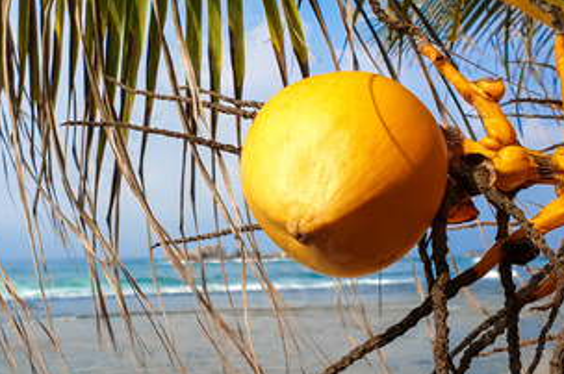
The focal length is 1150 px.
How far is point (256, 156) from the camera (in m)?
1.01
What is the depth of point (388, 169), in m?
0.96
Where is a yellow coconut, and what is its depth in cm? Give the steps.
Position in the image: (344, 171)
Edge pixels: (247, 134), (438, 206)
Apparent size = sqrt((438 - 247)^2 + (206 - 134)^2) = 204 px
True size ≈ 17.5 cm
Depth = focal length * true size / apparent size = 1150 * 17.5 / 204 = 98.7 cm
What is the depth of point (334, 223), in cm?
98.3
